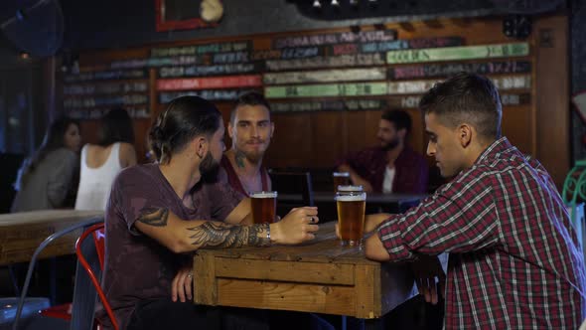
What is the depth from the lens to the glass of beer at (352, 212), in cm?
216.8
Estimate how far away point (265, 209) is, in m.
2.391
